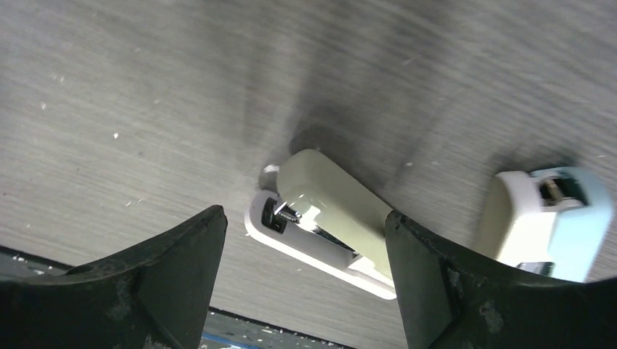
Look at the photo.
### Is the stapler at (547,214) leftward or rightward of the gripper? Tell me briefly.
Going by the photo, right.

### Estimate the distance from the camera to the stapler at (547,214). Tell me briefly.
About 128 mm.

